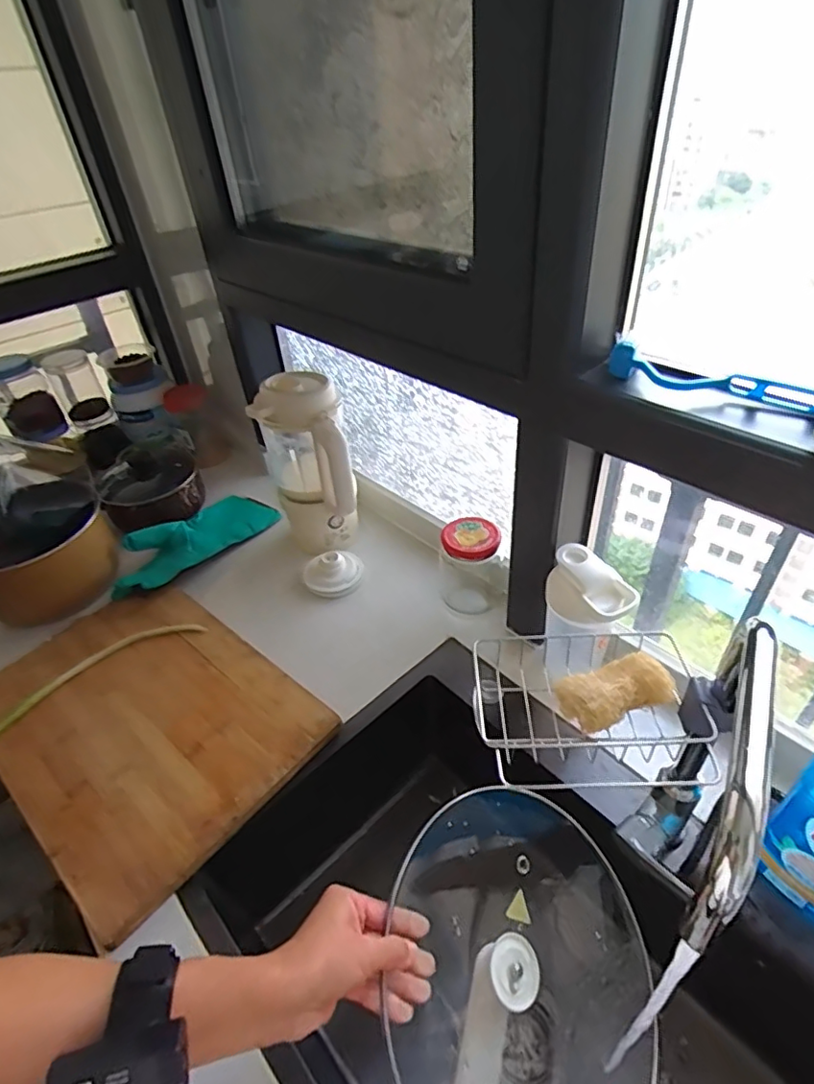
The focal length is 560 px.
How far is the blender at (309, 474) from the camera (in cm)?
89.4
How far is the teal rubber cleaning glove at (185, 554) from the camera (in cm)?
99.0
